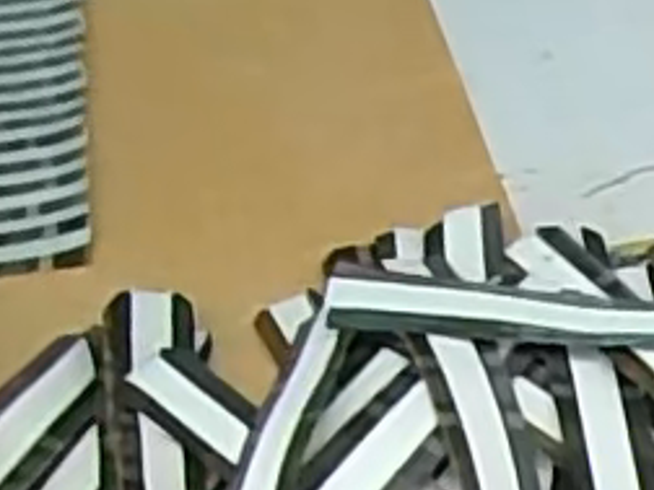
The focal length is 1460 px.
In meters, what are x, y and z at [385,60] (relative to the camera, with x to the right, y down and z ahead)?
(0.026, -0.083, 0.660)

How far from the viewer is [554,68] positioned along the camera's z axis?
652 mm

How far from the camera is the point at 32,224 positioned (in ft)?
1.94

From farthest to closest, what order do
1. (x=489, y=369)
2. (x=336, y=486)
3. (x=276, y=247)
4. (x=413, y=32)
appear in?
(x=413, y=32), (x=276, y=247), (x=489, y=369), (x=336, y=486)

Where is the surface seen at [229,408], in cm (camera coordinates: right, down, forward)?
(-3.3, 5.6, 49.4)

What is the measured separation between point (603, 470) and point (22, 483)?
0.19m

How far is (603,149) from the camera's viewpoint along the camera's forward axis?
1.987ft

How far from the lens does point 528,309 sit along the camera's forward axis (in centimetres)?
50.8

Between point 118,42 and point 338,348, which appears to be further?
point 118,42

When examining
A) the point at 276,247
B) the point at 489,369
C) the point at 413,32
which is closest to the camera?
the point at 489,369

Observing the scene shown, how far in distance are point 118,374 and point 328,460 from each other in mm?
85

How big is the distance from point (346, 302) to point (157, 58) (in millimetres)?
205

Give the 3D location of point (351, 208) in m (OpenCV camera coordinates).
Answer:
(0.010, -0.015, 0.593)

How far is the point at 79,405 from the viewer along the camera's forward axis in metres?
0.50

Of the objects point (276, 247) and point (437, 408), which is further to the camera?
point (276, 247)

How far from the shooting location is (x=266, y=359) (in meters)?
0.53

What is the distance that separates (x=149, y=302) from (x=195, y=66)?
15.7cm

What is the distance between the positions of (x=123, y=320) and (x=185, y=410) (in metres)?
0.05

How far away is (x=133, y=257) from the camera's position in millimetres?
572

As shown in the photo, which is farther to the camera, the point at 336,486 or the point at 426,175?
the point at 426,175

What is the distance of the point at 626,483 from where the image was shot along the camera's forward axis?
1.521 feet

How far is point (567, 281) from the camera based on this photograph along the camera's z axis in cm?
53.3

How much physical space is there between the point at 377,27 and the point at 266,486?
0.938 ft
